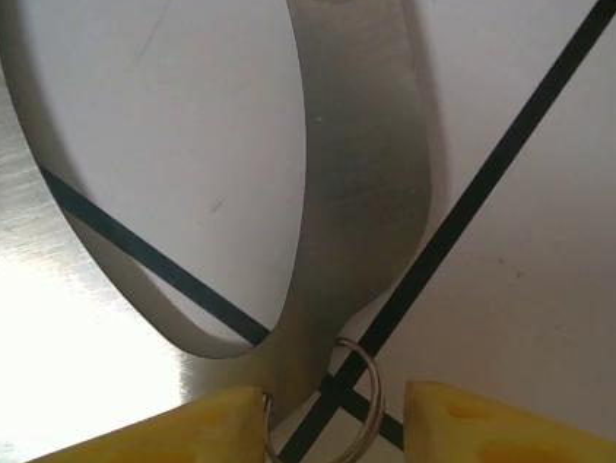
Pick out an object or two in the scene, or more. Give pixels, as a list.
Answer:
- ring (370, 364)

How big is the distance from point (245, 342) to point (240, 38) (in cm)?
5.5

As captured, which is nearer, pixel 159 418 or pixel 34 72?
pixel 159 418

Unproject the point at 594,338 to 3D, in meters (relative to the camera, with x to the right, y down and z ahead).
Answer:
(0.050, 0.019, 0.100)

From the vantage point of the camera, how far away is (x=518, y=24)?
0.10 m

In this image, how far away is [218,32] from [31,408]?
0.08 metres

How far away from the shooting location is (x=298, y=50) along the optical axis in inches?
4.04

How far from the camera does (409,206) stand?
10.1 cm

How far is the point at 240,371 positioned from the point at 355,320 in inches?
0.91

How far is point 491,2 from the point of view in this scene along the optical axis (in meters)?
0.10

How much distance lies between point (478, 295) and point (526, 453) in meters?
0.04

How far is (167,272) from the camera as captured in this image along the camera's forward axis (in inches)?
4.24

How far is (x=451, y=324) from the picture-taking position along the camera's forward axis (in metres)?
0.10

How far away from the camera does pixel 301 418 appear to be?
0.349 feet

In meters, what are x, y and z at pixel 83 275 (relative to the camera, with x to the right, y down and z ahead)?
(-0.042, 0.008, 0.109)

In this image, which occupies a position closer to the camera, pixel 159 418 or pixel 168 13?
pixel 159 418

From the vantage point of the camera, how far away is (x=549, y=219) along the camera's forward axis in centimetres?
10.0
